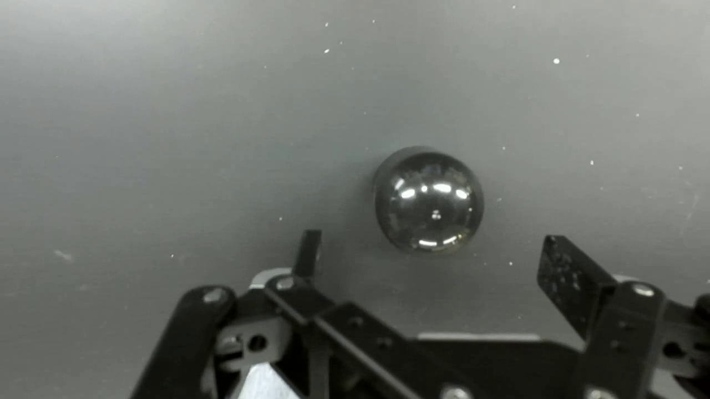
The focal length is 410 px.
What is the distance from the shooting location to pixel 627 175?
0.754 ft

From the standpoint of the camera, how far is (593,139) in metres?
0.225

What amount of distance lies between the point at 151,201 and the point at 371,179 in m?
0.126

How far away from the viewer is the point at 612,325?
0.092 m

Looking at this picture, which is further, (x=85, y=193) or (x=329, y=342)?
(x=85, y=193)

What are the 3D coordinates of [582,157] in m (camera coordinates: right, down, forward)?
(0.126, -0.025, 0.228)

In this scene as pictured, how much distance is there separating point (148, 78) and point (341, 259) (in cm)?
14.5

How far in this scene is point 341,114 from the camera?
22.2 cm

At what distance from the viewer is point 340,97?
22.0 cm

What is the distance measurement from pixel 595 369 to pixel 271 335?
0.079 m

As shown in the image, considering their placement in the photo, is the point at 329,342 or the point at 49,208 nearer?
the point at 329,342

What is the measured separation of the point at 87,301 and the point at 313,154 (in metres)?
0.165

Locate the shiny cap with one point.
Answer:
(429, 201)

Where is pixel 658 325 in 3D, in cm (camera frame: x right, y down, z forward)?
(6.9, 2.8, 9.3)

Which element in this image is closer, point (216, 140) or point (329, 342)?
point (329, 342)

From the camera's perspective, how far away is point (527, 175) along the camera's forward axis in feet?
0.754

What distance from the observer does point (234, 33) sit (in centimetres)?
21.3

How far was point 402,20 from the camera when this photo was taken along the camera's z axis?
21.2cm
